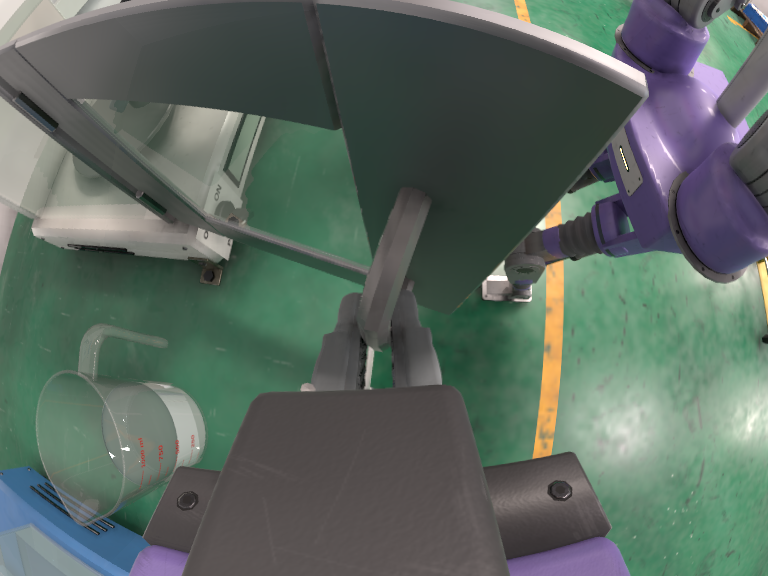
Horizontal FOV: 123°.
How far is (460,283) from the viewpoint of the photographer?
166 millimetres

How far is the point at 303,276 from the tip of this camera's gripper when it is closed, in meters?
0.204

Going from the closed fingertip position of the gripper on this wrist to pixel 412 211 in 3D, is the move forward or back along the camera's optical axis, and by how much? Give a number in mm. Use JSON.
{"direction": "back", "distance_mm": 74}

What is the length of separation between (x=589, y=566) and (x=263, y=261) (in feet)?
1.206

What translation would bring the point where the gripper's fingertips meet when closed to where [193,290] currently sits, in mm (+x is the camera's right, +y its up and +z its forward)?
(-208, 6, 188)

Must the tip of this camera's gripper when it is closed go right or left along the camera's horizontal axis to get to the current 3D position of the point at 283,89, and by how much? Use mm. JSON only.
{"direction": "left", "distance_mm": 20}

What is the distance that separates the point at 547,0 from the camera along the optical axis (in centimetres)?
155.2

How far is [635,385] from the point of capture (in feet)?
3.524

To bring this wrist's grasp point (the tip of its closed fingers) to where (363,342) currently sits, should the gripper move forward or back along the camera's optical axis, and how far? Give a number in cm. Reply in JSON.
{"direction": "back", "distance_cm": 3.8}

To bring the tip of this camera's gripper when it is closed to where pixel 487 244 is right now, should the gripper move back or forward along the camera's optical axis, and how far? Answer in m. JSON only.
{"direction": "back", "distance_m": 0.055}

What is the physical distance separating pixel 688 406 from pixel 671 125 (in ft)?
4.215

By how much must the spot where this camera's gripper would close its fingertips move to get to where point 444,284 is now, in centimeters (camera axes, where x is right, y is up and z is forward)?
(3.3, 1.1, 1.0)

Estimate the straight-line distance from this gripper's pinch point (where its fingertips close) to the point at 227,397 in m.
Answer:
0.248

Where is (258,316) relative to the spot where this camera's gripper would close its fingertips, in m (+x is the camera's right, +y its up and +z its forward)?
(-0.125, -0.020, 0.179)

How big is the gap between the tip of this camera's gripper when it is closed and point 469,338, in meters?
1.027

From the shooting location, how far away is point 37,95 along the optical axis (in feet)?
0.310

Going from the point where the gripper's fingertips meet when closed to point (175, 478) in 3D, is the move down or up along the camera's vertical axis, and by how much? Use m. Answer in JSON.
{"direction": "down", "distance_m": 0.029}

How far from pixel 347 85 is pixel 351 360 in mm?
81

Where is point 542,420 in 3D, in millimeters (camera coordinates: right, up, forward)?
(535, -447, 1070)

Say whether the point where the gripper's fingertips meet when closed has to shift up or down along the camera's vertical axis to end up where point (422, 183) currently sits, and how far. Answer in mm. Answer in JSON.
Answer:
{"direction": "up", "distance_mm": 37}
